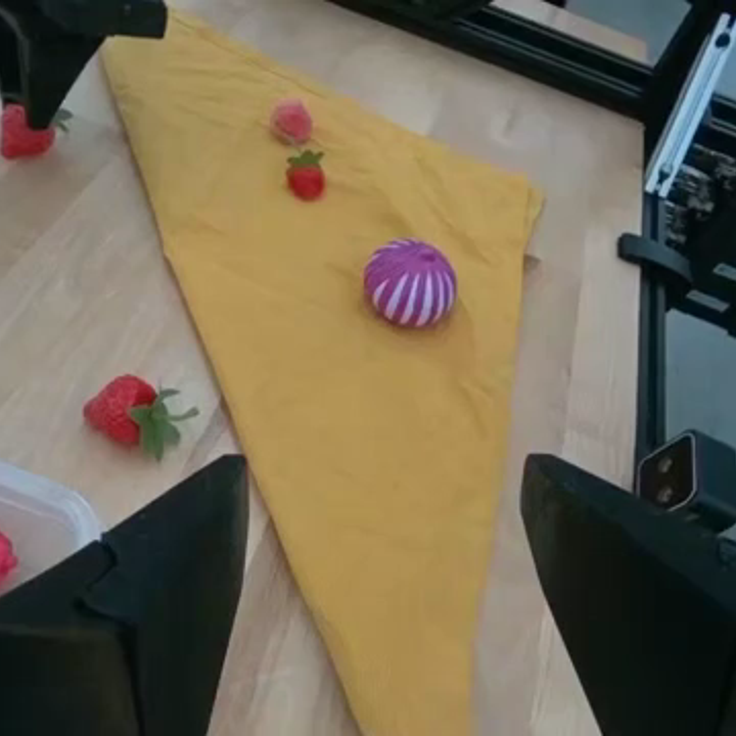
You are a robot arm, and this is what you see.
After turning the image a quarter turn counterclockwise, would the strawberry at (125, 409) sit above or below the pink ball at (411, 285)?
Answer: below
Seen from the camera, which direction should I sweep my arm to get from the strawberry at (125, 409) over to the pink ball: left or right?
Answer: right
